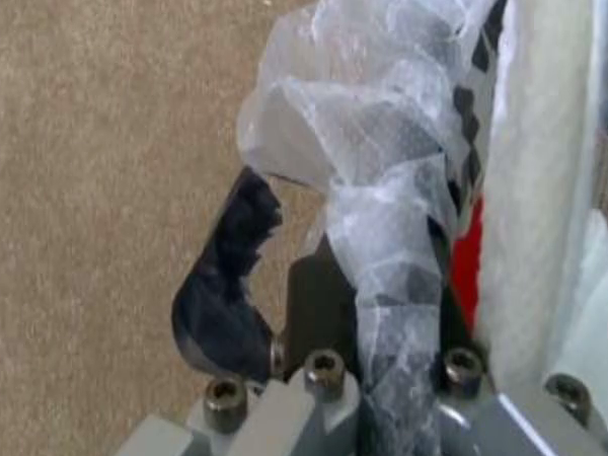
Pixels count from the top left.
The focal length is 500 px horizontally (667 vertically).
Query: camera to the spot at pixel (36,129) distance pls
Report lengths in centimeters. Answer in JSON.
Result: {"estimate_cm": 44.2}
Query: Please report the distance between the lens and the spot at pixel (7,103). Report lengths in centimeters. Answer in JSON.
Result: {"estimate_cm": 44.4}
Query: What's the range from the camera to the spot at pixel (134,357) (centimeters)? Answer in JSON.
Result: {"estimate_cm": 39.9}
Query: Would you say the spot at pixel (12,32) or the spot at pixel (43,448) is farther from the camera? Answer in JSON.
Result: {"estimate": "spot at pixel (12,32)"}
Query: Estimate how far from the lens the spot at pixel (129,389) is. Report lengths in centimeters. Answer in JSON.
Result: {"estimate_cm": 39.1}
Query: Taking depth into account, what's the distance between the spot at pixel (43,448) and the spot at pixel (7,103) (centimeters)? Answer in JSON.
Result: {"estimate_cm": 22.9}
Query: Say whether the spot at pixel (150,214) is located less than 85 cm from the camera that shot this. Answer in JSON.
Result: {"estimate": true}
